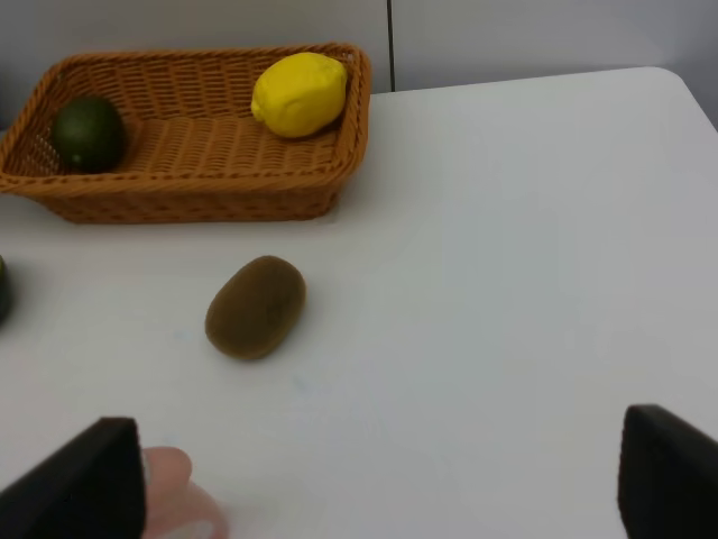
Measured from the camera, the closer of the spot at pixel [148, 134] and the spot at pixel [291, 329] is the spot at pixel [291, 329].
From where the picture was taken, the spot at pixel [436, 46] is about 0.66 metres away.
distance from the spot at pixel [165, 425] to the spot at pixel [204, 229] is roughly 0.18 metres
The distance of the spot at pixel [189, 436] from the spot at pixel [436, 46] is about 0.43 metres.
